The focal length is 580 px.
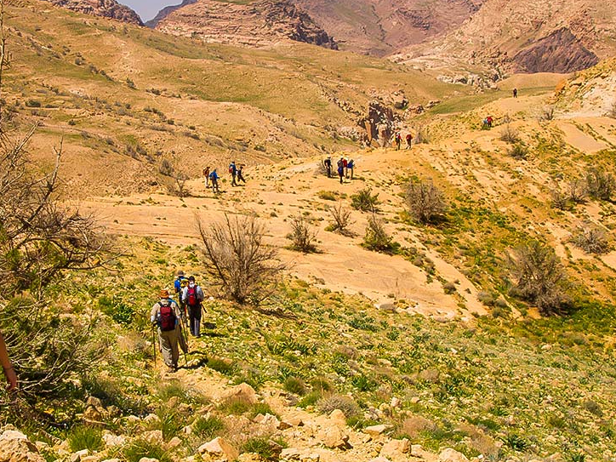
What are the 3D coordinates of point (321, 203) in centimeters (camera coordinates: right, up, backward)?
(57, 131, -2807)

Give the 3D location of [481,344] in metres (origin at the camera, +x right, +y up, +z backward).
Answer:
(4.86, -3.19, -17.24)

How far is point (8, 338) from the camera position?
20.8ft

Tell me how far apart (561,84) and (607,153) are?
2189 cm

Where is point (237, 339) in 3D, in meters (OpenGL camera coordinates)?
(-1.45, -2.21, -11.84)

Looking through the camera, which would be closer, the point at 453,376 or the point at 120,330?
the point at 120,330

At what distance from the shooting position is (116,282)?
13.5 meters

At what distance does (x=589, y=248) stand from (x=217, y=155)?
28.1m

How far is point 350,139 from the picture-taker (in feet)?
246

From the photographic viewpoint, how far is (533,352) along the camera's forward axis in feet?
58.7

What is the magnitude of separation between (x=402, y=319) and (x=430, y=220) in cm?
1034

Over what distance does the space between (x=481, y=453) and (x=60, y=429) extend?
222 inches

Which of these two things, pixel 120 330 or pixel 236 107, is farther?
pixel 236 107

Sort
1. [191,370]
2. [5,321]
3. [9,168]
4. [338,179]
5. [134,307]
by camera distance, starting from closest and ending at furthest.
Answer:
[5,321] → [9,168] → [191,370] → [134,307] → [338,179]

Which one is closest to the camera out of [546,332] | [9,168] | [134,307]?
[9,168]

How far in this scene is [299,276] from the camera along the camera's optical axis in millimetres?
19846

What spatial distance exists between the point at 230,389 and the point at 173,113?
54329mm

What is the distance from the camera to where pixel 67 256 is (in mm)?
8771

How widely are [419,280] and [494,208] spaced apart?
915cm

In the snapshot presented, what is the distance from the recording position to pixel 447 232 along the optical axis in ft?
87.6

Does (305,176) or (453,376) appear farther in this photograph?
(305,176)

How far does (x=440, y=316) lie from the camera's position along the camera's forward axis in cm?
1932

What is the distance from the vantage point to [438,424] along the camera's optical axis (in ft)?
31.5
